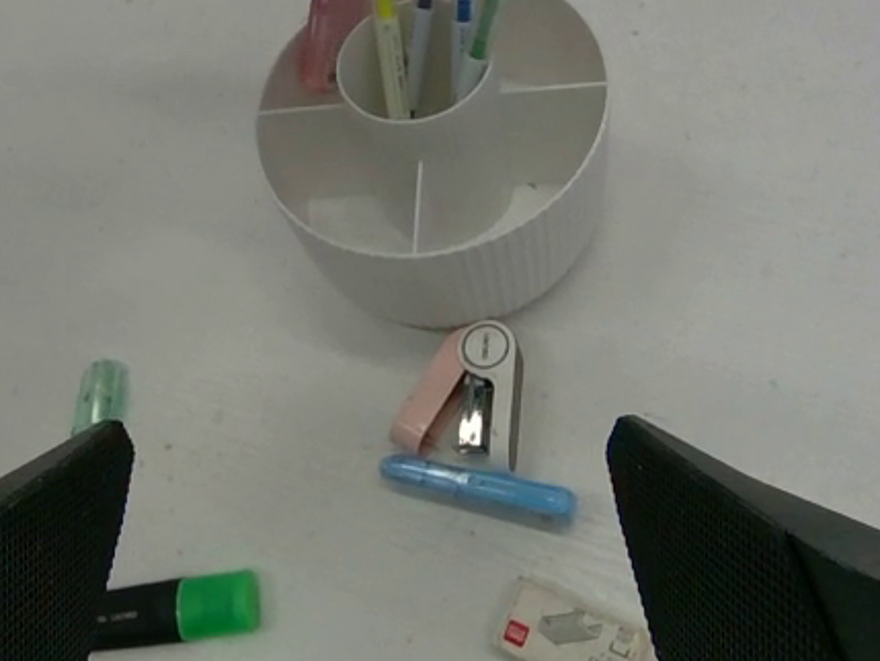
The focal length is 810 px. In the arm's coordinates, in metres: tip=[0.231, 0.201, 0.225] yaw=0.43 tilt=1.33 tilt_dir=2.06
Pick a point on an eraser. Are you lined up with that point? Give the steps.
Eraser: pixel (554, 631)
Spot straight below the gripper: (497, 584)
Error right in the picture ≈ 0.023 m
Error up in the picture ≈ -0.020 m
Picture right, in the arm's axes = (cos(yaw), sin(yaw)) = (cos(0.43), sin(0.43)) = (0.909, 0.417)
Picture up, in the arm's axes = (-sin(yaw), cos(yaw)) = (-0.417, 0.909)
Move = error right × picture right + error up × picture up = 0.023 × (0.909, 0.417) + (-0.020) × (-0.417, 0.909) = (0.029, -0.009) m
Goal = tip + move = (0.231, 0.201) + (0.029, -0.009) = (0.260, 0.192) m
Length of the move = √(0.029² + (-0.009)²) = 0.030 m
Lined up (within 0.02 m)? 0.030 ≥ 0.02, so no
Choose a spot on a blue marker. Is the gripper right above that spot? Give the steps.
Blue marker: pixel (495, 487)
Spot straight below the gripper: (497, 584)
Error right in the picture ≈ 0.004 m
Error up in the picture ≈ 0.035 m
Picture right, in the arm's axes = (cos(yaw), sin(yaw)) = (cos(0.43), sin(0.43)) = (0.909, 0.417)
Picture up, in the arm's axes = (-sin(yaw), cos(yaw)) = (-0.417, 0.909)
Move = error right × picture right + error up × picture up = 0.004 × (0.909, 0.417) + 0.035 × (-0.417, 0.909) = (-0.011, 0.033) m
Goal = tip + move = (0.231, 0.201) + (-0.011, 0.033) = (0.220, 0.234) m
Length of the move = √((-0.011)² + 0.033²) = 0.035 m
Lined up (within 0.02 m)? 0.035 ≥ 0.02, so no
